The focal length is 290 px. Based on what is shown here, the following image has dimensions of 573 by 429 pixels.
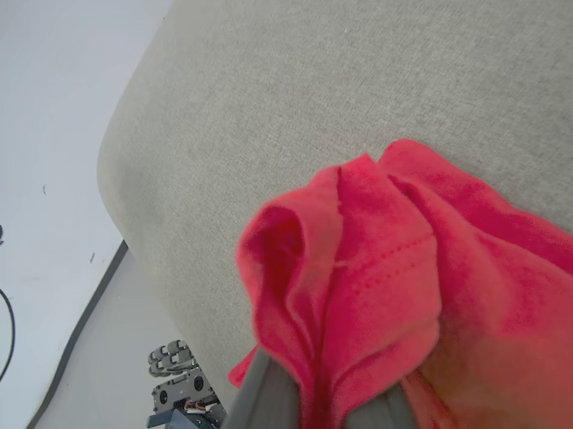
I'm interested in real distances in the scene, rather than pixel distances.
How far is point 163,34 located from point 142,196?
23.4cm

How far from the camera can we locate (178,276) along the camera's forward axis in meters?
0.28

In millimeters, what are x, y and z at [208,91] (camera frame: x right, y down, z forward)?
(-76, -122, 298)

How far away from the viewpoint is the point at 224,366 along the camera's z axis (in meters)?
0.23

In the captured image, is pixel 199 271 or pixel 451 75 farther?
pixel 199 271

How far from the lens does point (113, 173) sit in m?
0.41

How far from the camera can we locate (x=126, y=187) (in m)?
0.38

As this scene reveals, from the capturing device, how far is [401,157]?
146 mm

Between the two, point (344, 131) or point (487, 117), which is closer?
point (487, 117)

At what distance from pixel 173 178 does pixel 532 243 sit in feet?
0.96

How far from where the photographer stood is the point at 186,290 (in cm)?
27.4

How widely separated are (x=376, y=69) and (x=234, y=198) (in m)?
0.14

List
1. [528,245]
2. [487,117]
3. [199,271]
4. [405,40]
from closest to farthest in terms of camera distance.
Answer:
[528,245] < [487,117] < [405,40] < [199,271]

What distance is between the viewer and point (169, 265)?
0.971ft

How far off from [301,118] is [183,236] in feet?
0.51

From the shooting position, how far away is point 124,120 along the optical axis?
417 millimetres

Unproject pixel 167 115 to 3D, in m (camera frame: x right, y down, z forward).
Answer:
(-0.130, -0.109, 0.338)

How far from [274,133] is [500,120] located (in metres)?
0.15

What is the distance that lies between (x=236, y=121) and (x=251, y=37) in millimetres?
88

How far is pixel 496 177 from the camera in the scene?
0.13m

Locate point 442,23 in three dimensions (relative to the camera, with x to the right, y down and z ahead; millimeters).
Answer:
(95, -117, 167)

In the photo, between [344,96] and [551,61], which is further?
[344,96]

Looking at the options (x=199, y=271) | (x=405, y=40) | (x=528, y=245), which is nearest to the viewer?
(x=528, y=245)
